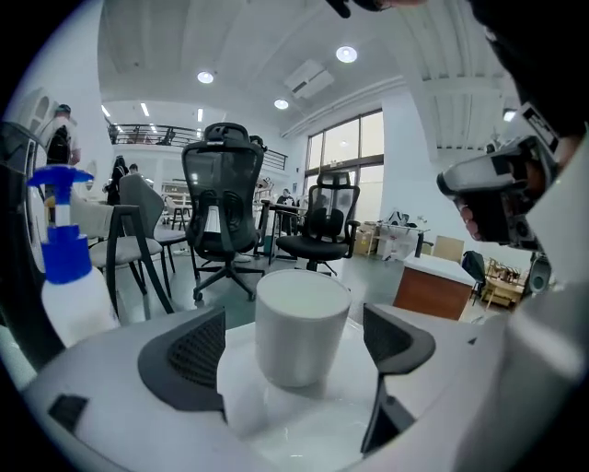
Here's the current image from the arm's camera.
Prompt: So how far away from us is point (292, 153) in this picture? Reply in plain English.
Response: The depth is 5.65 m.

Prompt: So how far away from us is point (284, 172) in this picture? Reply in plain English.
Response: The depth is 5.89 m.

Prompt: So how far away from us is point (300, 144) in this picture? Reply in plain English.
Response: The depth is 5.33 m.

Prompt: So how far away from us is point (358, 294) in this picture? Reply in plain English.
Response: The depth is 1.17 m.

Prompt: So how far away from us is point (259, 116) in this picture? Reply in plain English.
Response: The depth is 4.72 m.

